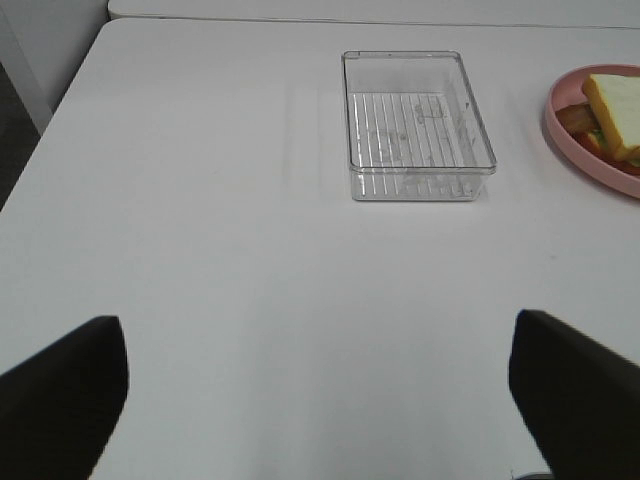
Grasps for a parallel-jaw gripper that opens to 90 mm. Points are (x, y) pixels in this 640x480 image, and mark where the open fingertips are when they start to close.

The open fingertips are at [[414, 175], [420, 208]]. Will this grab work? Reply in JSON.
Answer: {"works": true}

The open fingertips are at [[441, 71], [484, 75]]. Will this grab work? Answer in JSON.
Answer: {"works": false, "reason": "finger_hits_object"}

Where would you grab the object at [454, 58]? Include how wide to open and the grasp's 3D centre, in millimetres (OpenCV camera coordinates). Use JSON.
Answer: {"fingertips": [[440, 116], [487, 121]], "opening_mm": 49, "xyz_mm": [156, -106, 529]}

